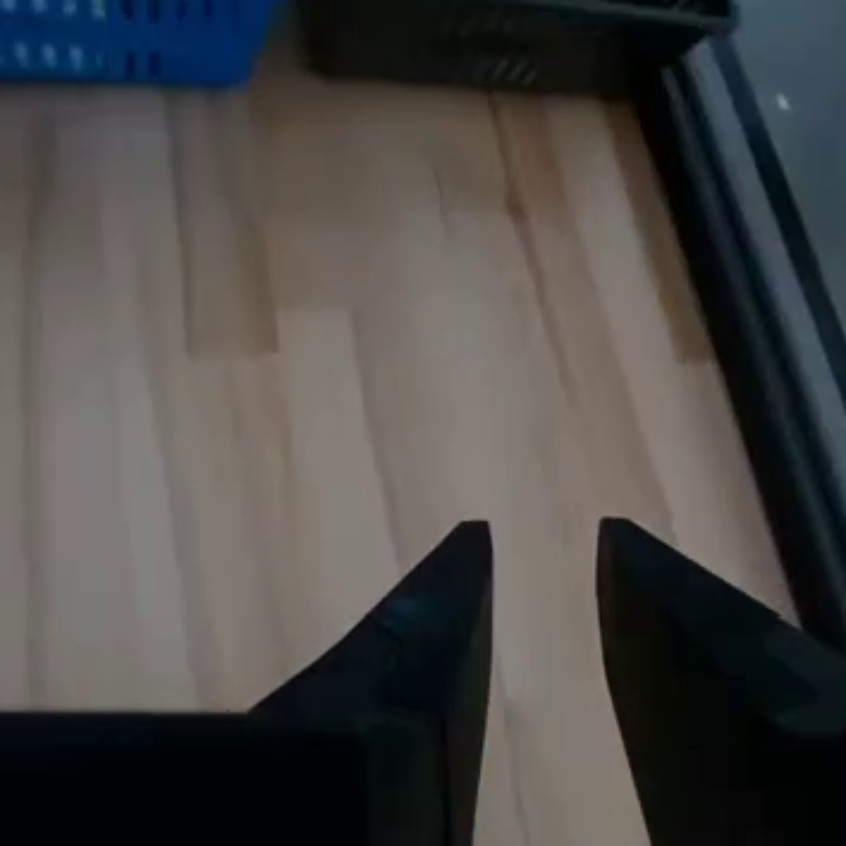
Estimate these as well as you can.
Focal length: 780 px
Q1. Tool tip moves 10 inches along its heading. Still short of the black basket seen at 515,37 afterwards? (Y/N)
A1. N

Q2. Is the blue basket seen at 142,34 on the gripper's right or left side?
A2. left

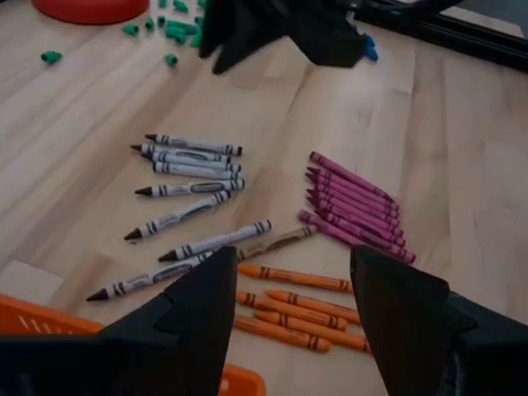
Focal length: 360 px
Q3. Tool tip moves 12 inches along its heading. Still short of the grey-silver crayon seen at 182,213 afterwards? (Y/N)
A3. N

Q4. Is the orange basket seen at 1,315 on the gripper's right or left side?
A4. left

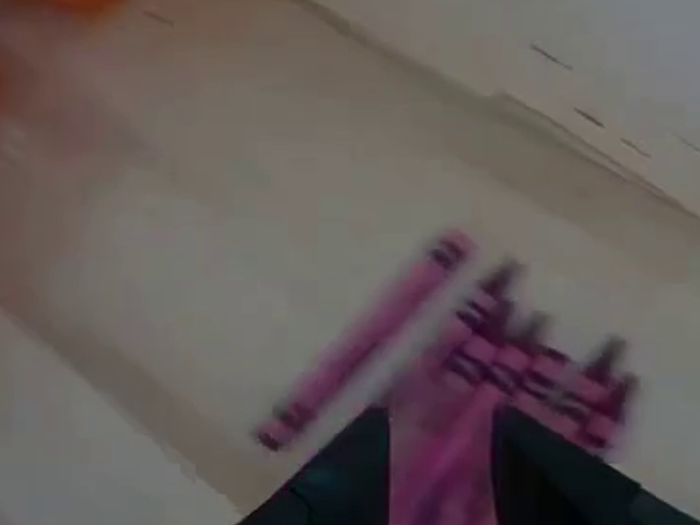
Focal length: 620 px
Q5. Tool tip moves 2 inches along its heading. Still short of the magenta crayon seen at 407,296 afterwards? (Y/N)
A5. Y

